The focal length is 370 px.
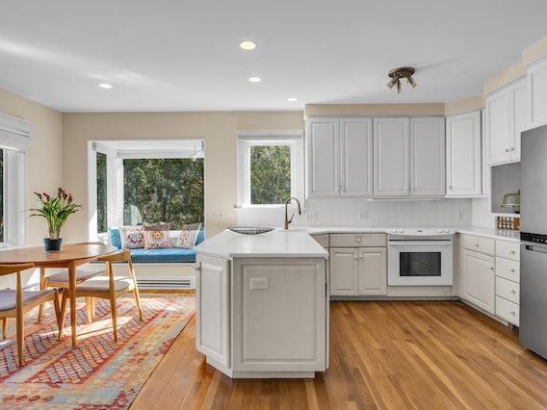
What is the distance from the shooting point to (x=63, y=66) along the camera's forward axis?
3358 millimetres

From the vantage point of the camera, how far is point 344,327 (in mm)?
3428

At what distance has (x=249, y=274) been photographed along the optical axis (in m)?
2.35

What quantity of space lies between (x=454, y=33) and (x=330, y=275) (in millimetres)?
2692

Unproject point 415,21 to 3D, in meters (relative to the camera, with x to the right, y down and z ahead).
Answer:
(0.99, -1.27, 2.54)

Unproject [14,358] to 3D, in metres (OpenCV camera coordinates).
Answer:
(-1.94, 1.15, 2.76)

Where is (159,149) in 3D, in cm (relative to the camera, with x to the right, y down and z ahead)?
(-186, -90, 600)

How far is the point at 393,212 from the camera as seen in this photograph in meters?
4.91

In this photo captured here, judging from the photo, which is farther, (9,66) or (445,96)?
(445,96)

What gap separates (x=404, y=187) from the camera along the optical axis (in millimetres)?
4577

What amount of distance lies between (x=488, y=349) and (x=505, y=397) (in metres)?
0.77

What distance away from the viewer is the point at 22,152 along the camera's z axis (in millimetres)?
4285

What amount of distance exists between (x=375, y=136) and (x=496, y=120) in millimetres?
1314

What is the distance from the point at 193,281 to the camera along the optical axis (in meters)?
4.85

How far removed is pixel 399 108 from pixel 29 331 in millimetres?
4650

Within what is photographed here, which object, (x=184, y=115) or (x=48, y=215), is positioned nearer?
(x=48, y=215)

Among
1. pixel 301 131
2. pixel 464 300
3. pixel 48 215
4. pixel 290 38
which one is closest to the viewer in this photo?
pixel 290 38

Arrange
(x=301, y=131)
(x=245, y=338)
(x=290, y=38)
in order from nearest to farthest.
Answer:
(x=245, y=338)
(x=290, y=38)
(x=301, y=131)

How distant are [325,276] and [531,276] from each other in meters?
1.64

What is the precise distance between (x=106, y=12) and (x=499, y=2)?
99.2 inches

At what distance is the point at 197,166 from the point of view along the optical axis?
600cm

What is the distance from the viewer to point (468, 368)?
2580 millimetres

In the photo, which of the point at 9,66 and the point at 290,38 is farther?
the point at 9,66
